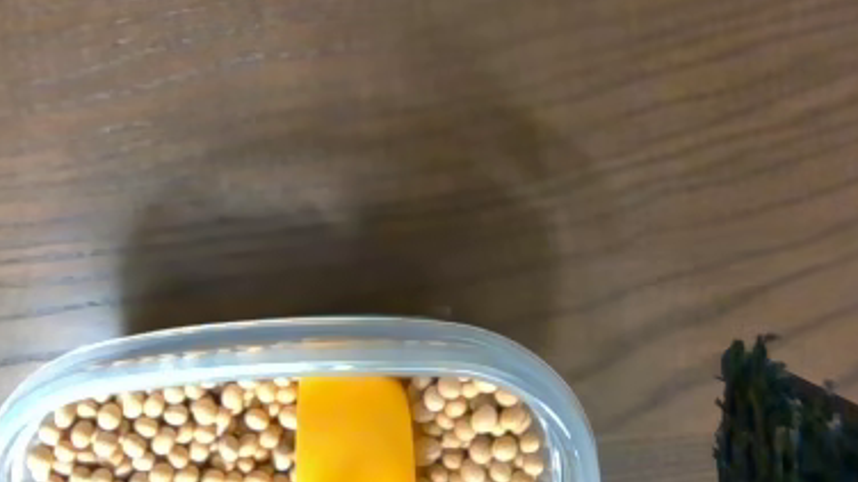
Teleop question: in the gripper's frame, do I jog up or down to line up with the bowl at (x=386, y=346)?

Down

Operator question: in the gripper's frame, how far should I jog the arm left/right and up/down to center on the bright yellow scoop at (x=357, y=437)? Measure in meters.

Right 0.009 m, down 0.066 m

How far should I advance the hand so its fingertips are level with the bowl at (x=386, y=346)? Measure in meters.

0.078 m

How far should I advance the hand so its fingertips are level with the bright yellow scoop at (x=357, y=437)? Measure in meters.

0.072 m

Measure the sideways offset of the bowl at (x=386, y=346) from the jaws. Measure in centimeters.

Right 1.6 cm

